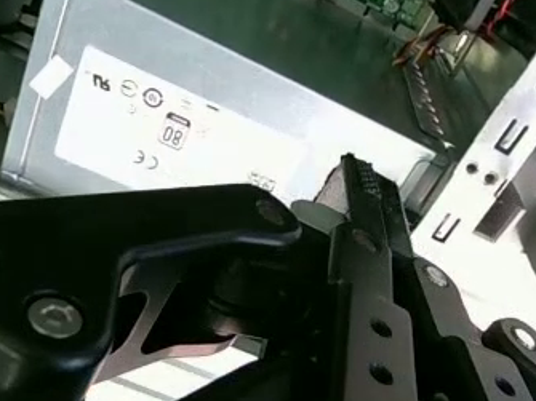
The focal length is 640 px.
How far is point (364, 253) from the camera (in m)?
0.121
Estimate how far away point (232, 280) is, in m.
0.111
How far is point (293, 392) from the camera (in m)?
0.088
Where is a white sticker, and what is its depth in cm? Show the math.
Position in the image: (140, 131)
Edges: (69, 99), (276, 193)
Apparent size = sqrt((276 - 69)^2 + (193 - 99)^2) = 227 px
Real size: about 7.6 cm
Depth = focal length * real size / apparent size = 640 * 7.6 / 227 = 21.4 cm
